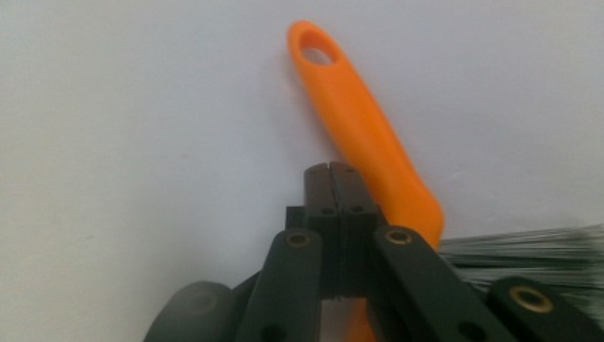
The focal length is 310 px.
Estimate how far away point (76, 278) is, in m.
0.104
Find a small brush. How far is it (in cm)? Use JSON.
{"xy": [554, 257], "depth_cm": 9.0}
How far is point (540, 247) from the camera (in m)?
0.098
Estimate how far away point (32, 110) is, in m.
0.138
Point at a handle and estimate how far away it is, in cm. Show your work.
Position in the image: (363, 136)
Endpoints: (341, 150), (386, 123)
Size in the image = sqrt((386 - 341)**2 + (150 - 123)**2) = 52 px
True size ~ 1.8 cm
Depth = focal length * true size / size in the image = 310 * 1.8 / 52 = 10.7 cm
